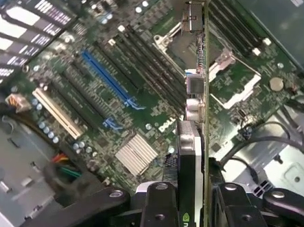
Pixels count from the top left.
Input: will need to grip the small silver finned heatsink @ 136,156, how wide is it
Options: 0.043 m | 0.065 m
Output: 0.043 m
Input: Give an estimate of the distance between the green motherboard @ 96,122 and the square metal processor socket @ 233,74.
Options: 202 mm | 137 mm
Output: 202 mm
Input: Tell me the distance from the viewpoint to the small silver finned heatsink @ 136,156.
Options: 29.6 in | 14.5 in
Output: 14.5 in
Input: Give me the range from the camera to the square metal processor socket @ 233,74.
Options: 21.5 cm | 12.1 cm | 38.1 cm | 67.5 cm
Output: 38.1 cm
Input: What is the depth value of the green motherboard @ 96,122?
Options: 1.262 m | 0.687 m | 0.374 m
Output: 0.374 m
